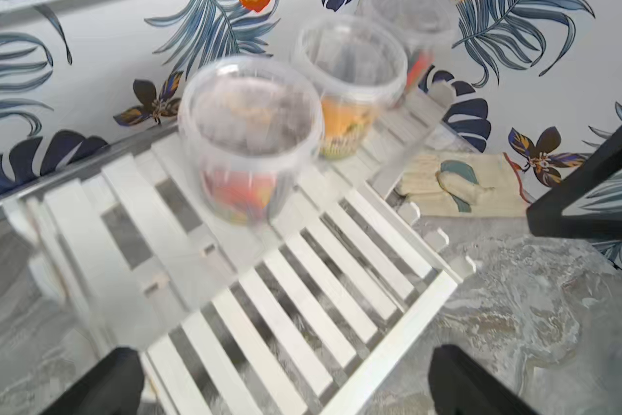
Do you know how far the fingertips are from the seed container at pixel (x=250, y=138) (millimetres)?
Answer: 90
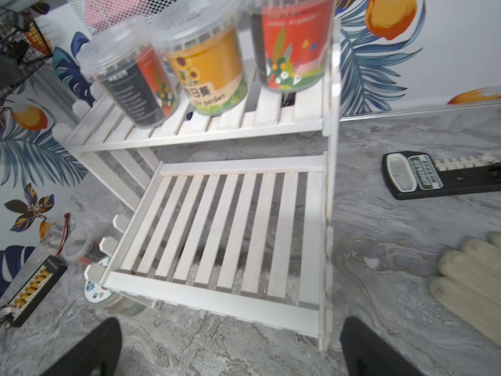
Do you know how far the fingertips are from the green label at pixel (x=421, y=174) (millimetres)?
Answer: 450
